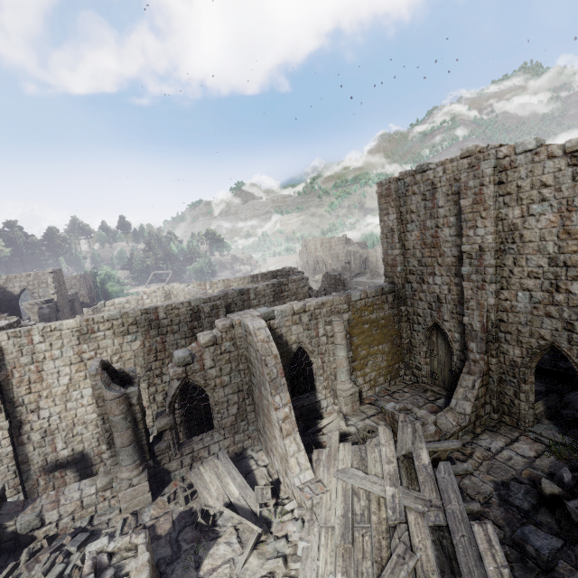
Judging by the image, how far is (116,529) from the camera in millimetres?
9922

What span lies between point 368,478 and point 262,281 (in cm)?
2074

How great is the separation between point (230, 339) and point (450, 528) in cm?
929

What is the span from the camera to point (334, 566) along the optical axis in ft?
24.8

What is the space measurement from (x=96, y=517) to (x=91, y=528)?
1.60 feet

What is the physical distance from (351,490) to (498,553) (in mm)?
3728

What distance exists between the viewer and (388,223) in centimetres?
1661

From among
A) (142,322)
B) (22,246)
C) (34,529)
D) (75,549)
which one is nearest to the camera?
(75,549)

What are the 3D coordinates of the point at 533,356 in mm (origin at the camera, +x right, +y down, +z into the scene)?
(9794, 2697, 11586)

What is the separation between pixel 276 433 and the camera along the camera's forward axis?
10.6 metres

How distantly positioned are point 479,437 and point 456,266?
750 centimetres

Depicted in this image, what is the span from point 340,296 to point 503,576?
10.7 m

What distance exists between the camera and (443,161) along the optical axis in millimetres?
13453

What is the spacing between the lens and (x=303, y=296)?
18578mm

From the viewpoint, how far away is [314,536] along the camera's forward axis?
27.1 ft

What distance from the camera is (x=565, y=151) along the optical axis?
9.69 metres

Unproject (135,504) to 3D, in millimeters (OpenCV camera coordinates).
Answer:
(-5603, 7884, 10578)

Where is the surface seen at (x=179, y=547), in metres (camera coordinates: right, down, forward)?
(-3.43, 8.10, 9.05)

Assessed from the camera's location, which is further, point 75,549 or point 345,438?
point 345,438

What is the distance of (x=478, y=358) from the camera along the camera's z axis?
42.3 feet

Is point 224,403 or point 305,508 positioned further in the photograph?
point 224,403

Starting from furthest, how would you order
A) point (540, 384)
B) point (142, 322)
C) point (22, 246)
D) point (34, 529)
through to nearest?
point (22, 246) → point (540, 384) → point (142, 322) → point (34, 529)
